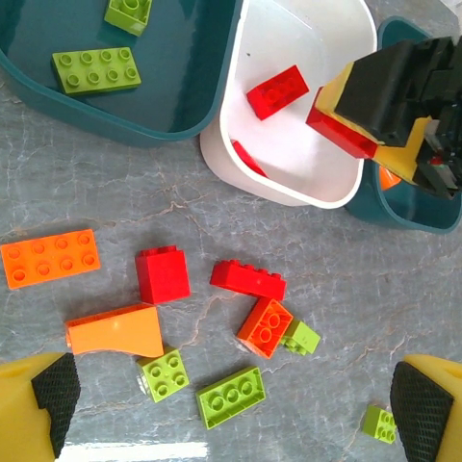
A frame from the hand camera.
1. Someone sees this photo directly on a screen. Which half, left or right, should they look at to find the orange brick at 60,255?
Left.
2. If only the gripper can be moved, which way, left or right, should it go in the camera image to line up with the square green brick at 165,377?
Left.
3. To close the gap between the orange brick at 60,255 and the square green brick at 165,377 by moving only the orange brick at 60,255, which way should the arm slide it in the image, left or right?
Right.
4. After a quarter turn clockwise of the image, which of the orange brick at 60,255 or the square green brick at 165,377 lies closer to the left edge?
The square green brick.
